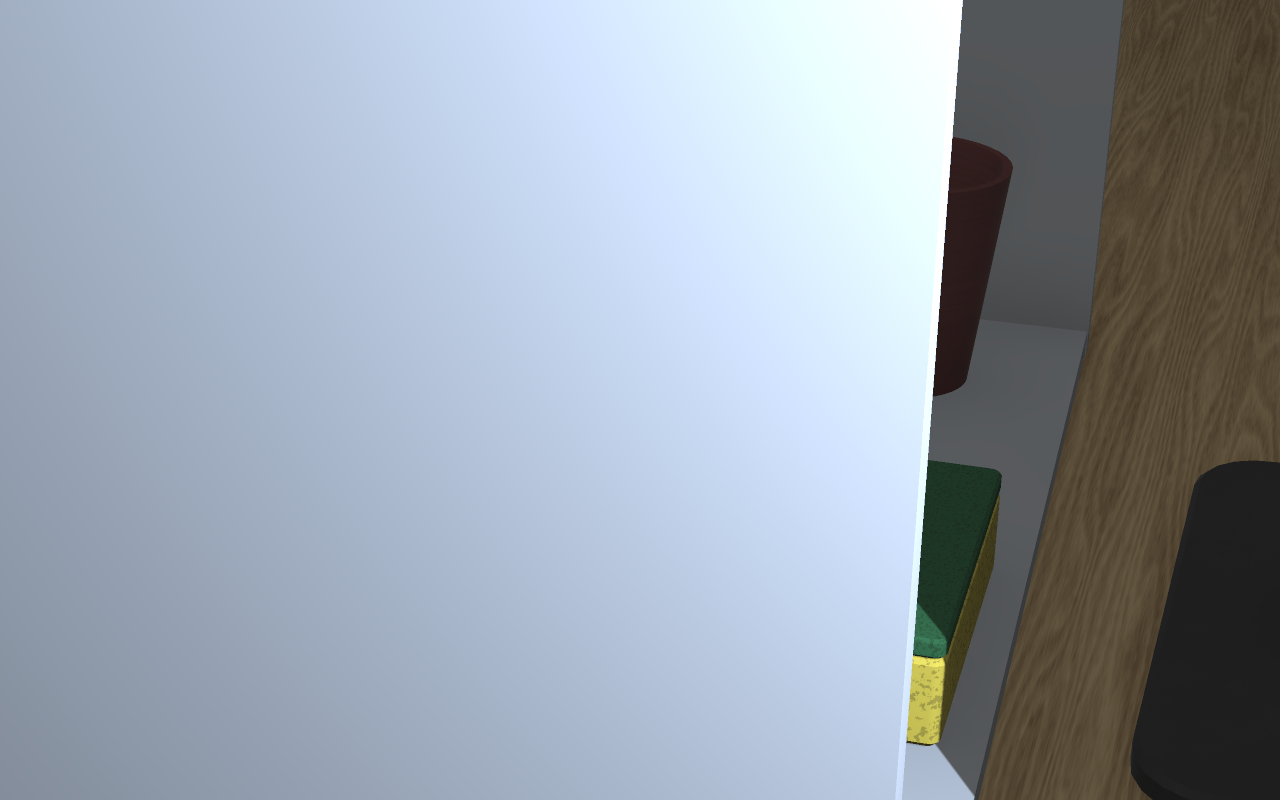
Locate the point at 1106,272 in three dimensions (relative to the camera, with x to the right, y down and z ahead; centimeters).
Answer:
(19.9, -5.5, 100.6)

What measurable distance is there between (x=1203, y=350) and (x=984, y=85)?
141 mm

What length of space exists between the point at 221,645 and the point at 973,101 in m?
0.518

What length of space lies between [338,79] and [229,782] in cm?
14.8

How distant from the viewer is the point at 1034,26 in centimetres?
87.7

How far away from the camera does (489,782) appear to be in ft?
1.457

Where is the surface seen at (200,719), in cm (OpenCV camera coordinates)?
(-8.5, 6.2, 45.6)

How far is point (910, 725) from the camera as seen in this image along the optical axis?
2.118 feet

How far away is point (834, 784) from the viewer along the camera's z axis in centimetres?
42.4

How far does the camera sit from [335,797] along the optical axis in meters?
0.455

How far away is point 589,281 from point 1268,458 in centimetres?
50.5

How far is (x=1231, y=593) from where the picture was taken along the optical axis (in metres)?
0.731

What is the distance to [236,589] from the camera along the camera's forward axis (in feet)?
1.448

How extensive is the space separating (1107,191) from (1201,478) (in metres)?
0.322

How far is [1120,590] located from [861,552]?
368mm

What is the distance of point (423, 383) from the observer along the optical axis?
41.3cm

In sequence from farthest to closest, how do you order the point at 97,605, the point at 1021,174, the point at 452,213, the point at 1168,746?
the point at 1021,174 → the point at 1168,746 → the point at 97,605 → the point at 452,213

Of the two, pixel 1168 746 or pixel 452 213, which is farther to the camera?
pixel 1168 746

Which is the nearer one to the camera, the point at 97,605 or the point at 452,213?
the point at 452,213

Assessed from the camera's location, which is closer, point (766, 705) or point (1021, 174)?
point (766, 705)

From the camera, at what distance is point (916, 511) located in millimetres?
398

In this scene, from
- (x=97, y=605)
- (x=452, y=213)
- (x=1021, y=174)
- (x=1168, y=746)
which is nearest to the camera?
(x=452, y=213)

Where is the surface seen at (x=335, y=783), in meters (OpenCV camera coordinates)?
(-0.059, 0.074, 0.454)
